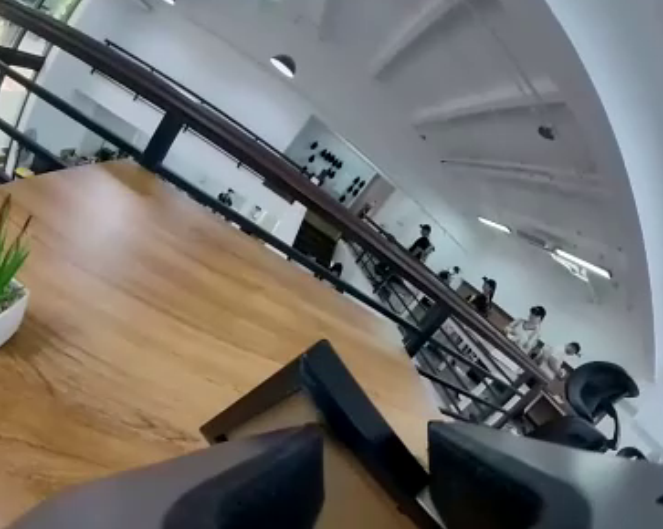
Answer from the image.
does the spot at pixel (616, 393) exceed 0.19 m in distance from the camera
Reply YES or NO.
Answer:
YES
